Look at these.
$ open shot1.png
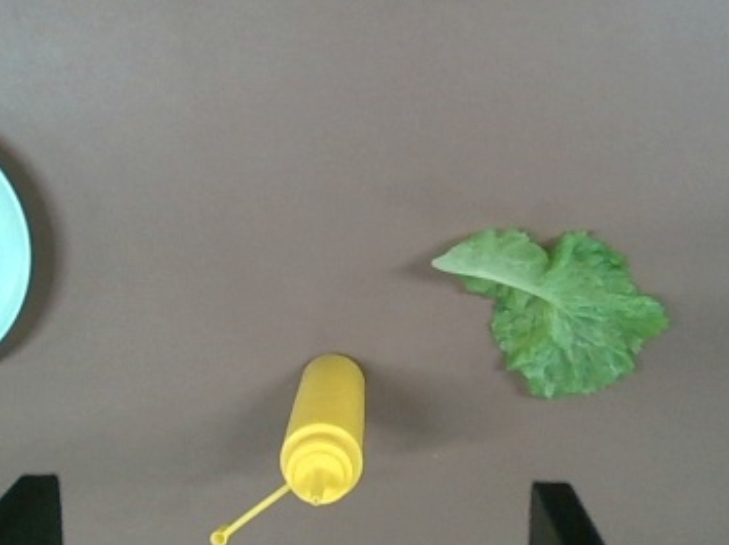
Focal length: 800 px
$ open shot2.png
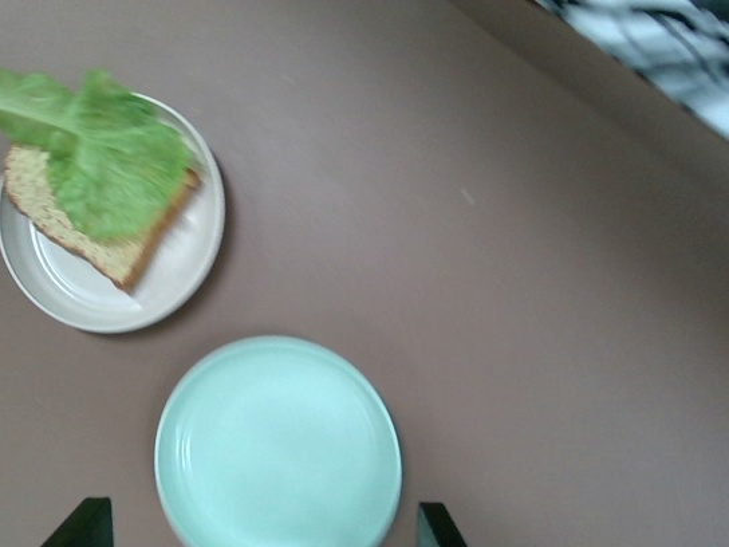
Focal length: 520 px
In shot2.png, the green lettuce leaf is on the left.
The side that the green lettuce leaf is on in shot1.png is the right.
